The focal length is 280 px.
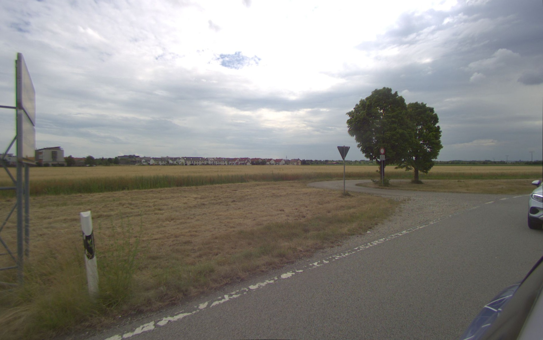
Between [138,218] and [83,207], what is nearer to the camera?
[138,218]

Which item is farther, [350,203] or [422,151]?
[422,151]

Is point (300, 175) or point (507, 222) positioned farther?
point (300, 175)

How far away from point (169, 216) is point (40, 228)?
325 cm

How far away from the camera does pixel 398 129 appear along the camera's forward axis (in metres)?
23.1

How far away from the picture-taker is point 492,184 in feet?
87.5

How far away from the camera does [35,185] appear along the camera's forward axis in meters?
15.6

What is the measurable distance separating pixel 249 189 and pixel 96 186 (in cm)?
941

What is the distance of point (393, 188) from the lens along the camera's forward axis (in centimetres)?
2063

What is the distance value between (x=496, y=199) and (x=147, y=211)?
53.1ft

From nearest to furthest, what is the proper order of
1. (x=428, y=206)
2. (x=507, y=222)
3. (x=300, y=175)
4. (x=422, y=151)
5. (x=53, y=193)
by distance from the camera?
(x=507, y=222) < (x=428, y=206) < (x=53, y=193) < (x=422, y=151) < (x=300, y=175)

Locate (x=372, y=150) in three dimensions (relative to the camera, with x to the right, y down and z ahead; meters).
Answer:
(9.45, -1.37, 25.42)

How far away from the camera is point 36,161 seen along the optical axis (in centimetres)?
490

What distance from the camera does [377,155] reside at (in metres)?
25.7

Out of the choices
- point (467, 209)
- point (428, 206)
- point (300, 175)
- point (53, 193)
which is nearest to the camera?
point (467, 209)

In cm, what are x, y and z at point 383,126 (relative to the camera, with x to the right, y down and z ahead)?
(982, -329, 2376)

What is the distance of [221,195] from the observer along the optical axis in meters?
14.9

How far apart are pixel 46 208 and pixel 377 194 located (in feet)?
51.5

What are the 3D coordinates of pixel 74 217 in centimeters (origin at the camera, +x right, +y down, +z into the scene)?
(-603, 151, 877)

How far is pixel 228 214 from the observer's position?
932 cm

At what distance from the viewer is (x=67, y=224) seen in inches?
313

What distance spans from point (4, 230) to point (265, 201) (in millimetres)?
8713

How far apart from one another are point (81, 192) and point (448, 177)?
39.8 m
